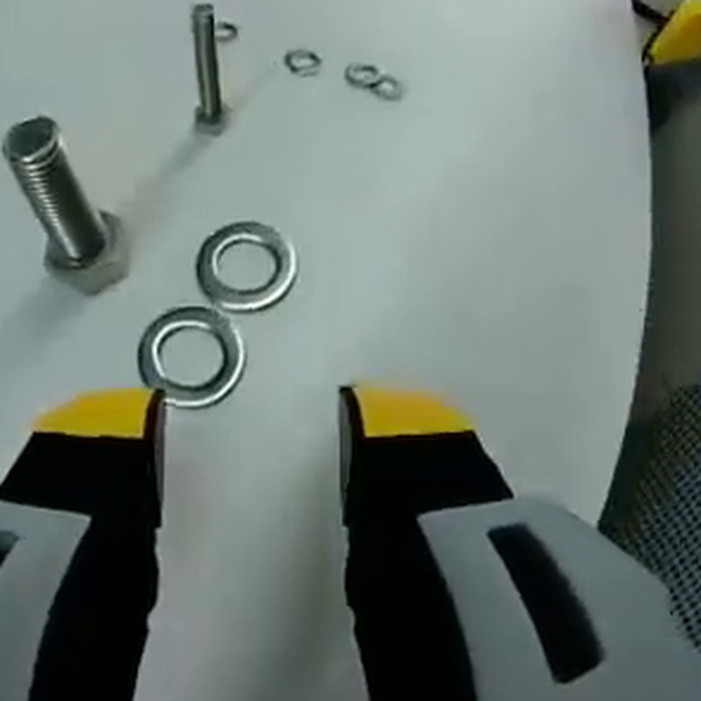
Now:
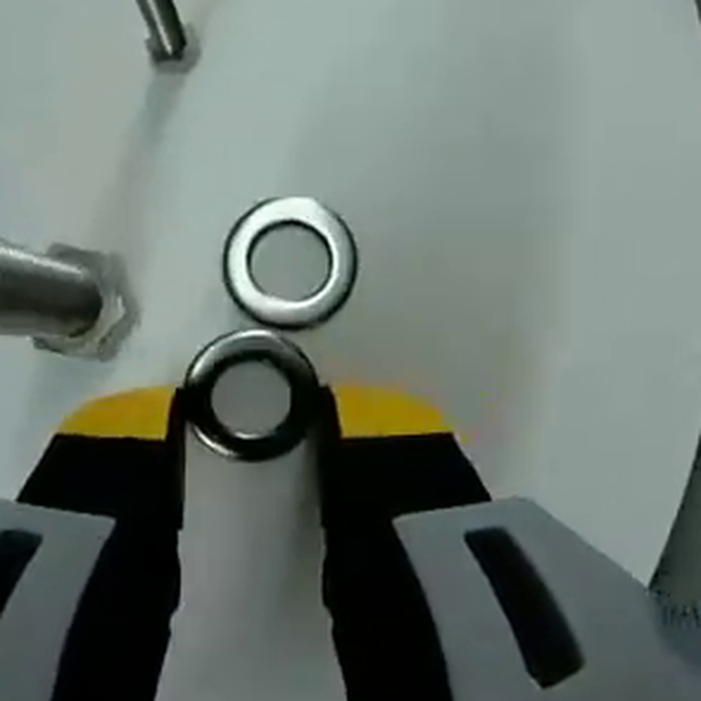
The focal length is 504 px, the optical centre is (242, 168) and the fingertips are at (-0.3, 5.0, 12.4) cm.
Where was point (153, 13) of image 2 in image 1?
[205, 83]
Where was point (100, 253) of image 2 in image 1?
[118, 217]
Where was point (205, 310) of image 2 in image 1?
[175, 282]
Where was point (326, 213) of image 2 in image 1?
[283, 241]
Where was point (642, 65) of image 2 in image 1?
[585, 205]
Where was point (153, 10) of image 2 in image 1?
[205, 81]
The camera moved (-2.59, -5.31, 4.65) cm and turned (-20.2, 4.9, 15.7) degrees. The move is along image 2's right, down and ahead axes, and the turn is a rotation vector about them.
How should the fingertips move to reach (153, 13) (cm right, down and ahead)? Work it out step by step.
Same point in image 1: (205, 83)
Lens distortion: small
Corrected for the turn = (205, 83) rotated by (20.2, -4.9, -15.7) degrees = (102, -98)
Parallax in y = -98 - 13 = -111 px
Pixels from centre = -98 - 168 = -266 px
Depth = (focal length · move down - pixels from centre · move ahead) / parallax = (504 · (-5.31) - (-266) · 4.65) / (-111) = (-2676.24 - (-1236.9)) / (-111) = -1439.34 / (-111) = 13.0 cm
Right of the camera ≈ -2.4 cm
Down from the camera ≈ -4.2 cm
Offset = (right, down, depth) - fingertips = (-2.4, -4.2, 13.0) - (-0.3, 5.0, 12.4) = (-2.1, -9.2, 0.6) cm
Is that point where the fingertips would close? no
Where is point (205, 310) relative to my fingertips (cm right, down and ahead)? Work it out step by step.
Same point in image 1: (175, 282)
Lens distortion: small
Corrected for the turn = (175, 282) rotated by (20.2, -4.9, -15.7) degrees = (142, 124)
Parallax in y = 124 - 310 = -186 px
Pixels from centre = 124 - 168 = -44 px
Depth = (focal length · move down - pixels from centre · move ahead) / parallax = (504 · (-5.31) - (-44) · 4.65) / (-186) = (-2676.24 - (-204.6)) / (-186) = -2471.64 / (-186) = 13.3 cm
Right of the camera = (x - centre x) · depth / focal length = (205 - 242) · 13.3 / 504 = -1.0 cm
Down from the camera = (y - centre y) · depth / focal length = (310 - 168) · 13.3 / 504 = 3.7 cm
Offset = (right, down, depth) - fingertips = (-1.0, 3.7, 13.3) - (-0.3, 5.0, 12.4) = (-0.7, -1.3, 0.9) cm
Is that point where the fingertips would close? maybe
